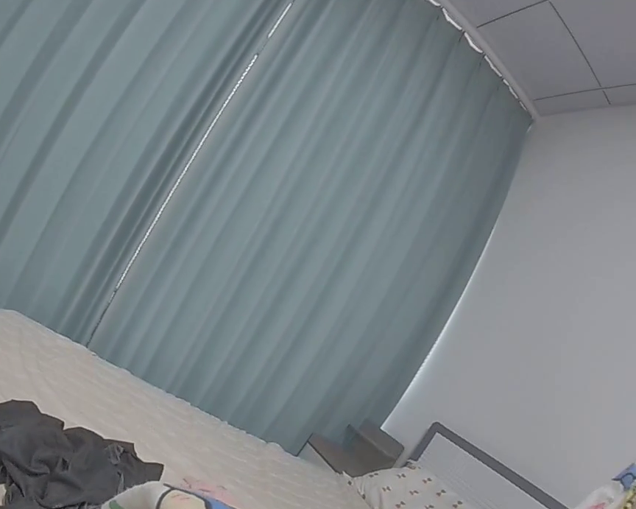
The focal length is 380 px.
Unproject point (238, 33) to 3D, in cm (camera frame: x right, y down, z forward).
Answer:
(-27.8, -96.9, 157.5)

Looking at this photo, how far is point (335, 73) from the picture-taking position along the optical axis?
181.9 centimetres

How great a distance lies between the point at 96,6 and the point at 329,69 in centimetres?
105.1

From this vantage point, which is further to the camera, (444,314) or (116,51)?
(444,314)

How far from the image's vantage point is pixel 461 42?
2260mm

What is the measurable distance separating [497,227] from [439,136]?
25.92 inches

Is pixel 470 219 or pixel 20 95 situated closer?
pixel 20 95

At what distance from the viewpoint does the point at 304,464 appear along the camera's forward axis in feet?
4.89

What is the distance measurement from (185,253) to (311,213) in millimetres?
603

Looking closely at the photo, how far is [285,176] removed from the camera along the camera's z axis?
1708 mm

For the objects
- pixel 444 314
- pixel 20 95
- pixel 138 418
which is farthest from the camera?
pixel 444 314

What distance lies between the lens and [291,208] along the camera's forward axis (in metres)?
1.73

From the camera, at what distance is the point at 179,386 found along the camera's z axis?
1502mm

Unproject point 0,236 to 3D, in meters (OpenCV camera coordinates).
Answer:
(-1.185, -0.124, 1.130)

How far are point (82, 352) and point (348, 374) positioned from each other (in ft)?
4.35

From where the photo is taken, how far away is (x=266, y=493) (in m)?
0.97

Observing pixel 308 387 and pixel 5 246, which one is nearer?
pixel 5 246

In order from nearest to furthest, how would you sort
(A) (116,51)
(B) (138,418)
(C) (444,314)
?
(B) (138,418) → (A) (116,51) → (C) (444,314)

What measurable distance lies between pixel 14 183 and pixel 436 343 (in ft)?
7.42

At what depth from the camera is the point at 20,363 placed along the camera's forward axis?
0.75 meters

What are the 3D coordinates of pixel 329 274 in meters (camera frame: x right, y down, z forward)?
(0.054, 0.091, 1.846)

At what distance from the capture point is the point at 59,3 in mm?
1207

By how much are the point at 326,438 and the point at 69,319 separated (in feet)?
4.86
